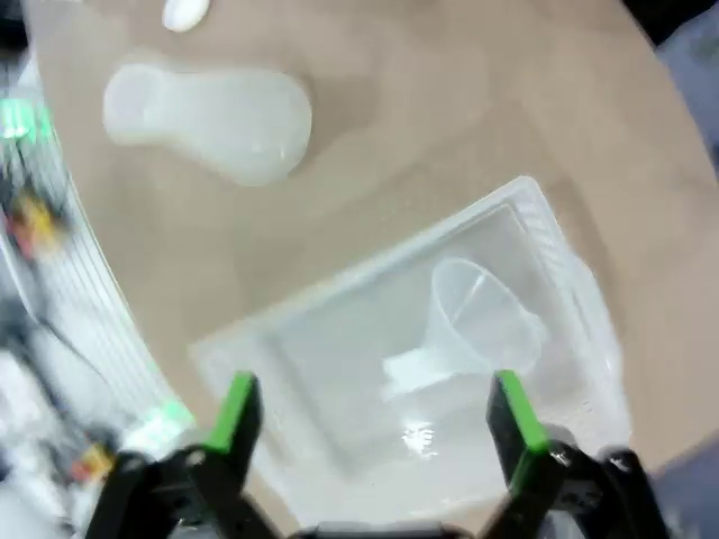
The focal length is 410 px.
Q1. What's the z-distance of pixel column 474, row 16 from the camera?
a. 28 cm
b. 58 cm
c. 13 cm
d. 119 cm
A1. a. 28 cm

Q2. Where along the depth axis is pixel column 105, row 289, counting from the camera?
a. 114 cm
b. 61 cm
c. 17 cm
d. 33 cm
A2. b. 61 cm

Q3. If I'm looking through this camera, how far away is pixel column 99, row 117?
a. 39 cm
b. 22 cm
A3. a. 39 cm

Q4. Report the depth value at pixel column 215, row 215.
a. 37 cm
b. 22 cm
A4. a. 37 cm

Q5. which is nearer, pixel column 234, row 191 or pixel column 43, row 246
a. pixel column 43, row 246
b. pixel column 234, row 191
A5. b. pixel column 234, row 191

